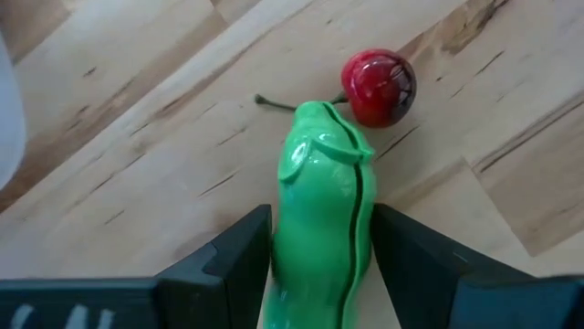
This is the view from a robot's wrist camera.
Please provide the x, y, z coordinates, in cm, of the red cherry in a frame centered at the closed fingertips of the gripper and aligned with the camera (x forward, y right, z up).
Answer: -2.0, 1.5, 4.2
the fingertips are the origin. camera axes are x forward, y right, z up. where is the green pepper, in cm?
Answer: -2.5, -0.3, 0.6
